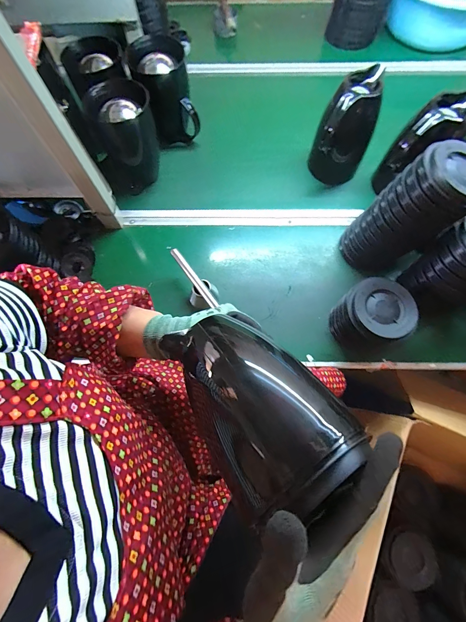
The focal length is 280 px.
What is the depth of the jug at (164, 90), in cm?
68.1
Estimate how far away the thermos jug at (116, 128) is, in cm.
65.9
